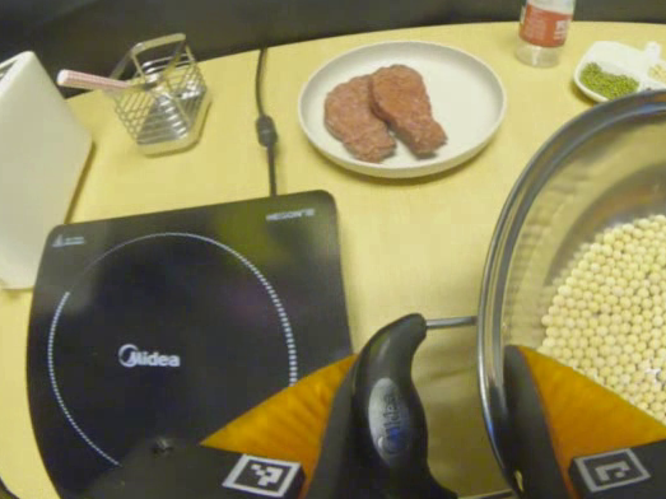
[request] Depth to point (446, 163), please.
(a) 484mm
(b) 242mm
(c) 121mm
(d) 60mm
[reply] (b) 242mm
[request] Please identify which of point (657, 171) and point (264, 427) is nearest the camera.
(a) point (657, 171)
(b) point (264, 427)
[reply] (b) point (264, 427)
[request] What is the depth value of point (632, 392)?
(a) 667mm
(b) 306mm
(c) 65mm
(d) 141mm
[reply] (d) 141mm
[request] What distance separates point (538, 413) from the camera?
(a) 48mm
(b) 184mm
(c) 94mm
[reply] (c) 94mm
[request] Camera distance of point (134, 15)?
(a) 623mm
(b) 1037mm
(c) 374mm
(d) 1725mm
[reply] (c) 374mm
